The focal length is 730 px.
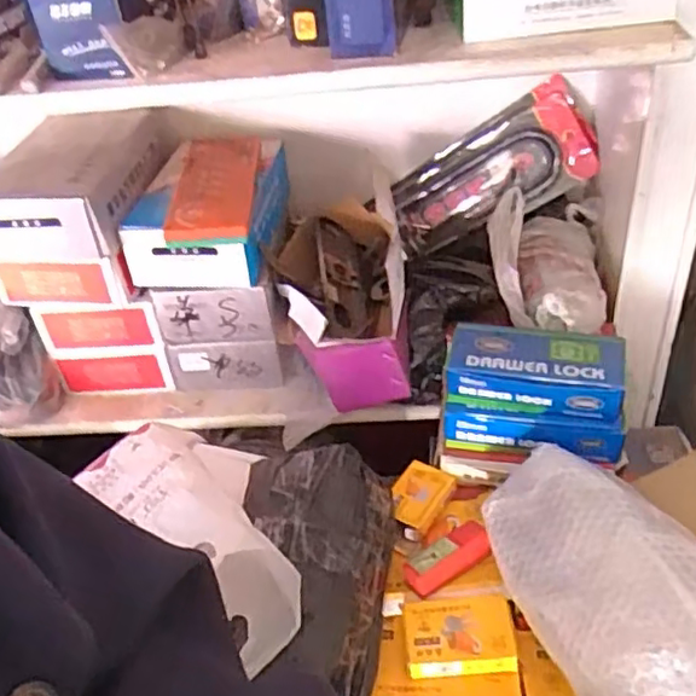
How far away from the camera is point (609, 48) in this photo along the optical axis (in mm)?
604

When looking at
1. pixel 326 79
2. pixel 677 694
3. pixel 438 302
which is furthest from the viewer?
pixel 438 302

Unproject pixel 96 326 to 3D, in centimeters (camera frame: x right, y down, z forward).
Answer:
(-28.8, -2.4, 83.3)

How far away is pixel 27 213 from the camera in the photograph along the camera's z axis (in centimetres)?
71.4

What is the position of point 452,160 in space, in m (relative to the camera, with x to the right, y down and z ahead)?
(0.136, -0.244, 0.947)

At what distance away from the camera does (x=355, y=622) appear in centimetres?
61.3

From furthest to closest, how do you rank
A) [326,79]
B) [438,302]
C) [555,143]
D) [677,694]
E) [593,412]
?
[555,143] > [438,302] > [593,412] > [326,79] > [677,694]

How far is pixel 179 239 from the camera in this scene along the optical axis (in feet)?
2.348

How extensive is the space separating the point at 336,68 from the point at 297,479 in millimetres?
370

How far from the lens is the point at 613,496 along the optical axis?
2.042 ft

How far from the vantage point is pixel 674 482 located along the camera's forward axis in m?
0.702

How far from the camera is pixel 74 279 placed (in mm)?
772

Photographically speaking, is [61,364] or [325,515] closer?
[325,515]

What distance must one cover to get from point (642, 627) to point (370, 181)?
1.920ft

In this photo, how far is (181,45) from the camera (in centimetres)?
65.7

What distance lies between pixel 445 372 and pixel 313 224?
295 mm

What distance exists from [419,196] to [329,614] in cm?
54.4

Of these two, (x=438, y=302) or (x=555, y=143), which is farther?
(x=555, y=143)

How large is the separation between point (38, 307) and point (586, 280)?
0.612 metres

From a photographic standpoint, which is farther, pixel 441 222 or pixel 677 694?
pixel 441 222

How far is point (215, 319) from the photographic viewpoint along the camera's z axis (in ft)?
2.677

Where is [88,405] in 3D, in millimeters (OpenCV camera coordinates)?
(-326, 72, 914)

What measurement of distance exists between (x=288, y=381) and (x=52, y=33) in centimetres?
45.1
